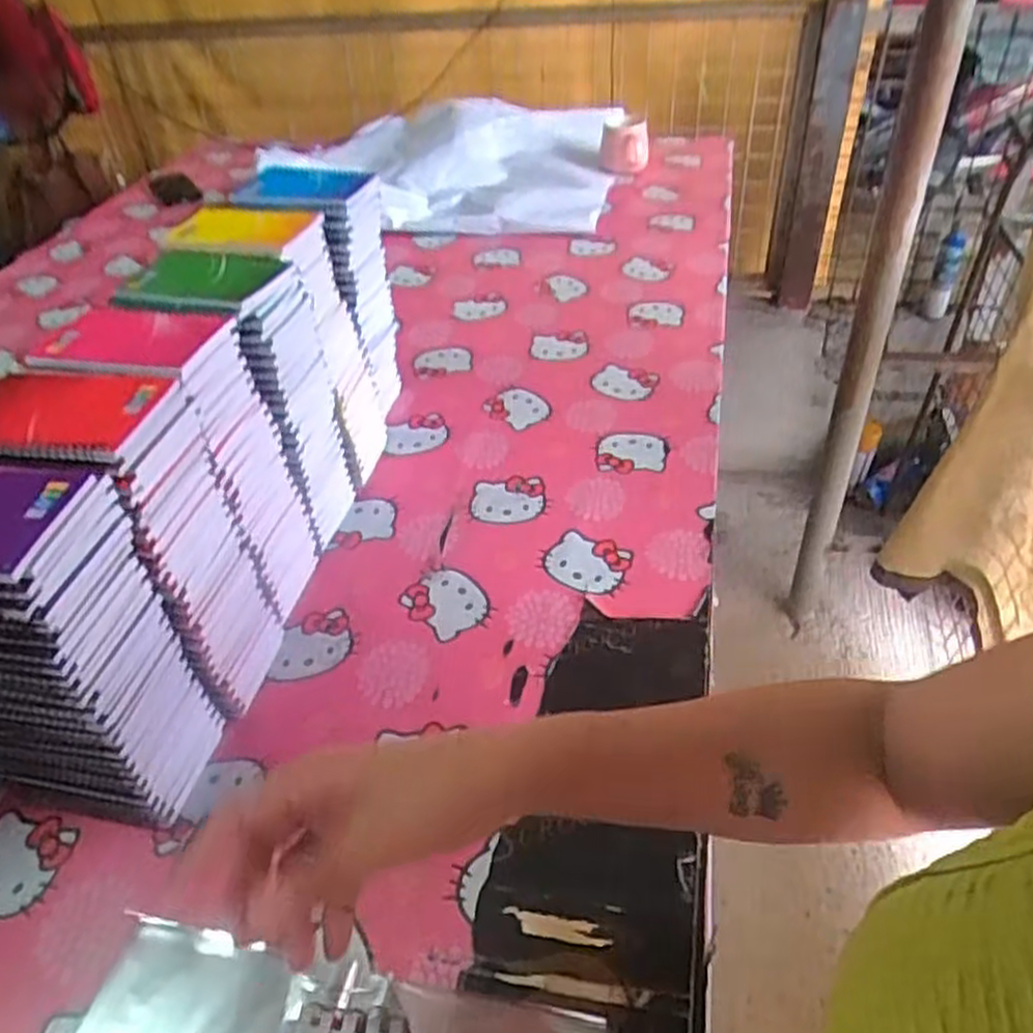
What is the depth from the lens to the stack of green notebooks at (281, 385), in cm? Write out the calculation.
Edges: (155, 259), (355, 498)
True size across the view ~ 29.5 cm
Size in pixels = sqrt((355 - 155)**2 + (498 - 259)**2) = 312 px
Focal length ~ 800 px
Distance = focal length * true size / size in pixels = 800 * 29.5 / 312 = 75.6 cm
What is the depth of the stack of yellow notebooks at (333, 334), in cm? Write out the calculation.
Edges: (193, 212), (382, 451)
True size across the view ~ 30.9 cm
Size in pixels = sqrt((382 - 193)**2 + (451 - 212)**2) = 305 px
Distance = focal length * true size / size in pixels = 800 * 30.9 / 305 = 81.0 cm
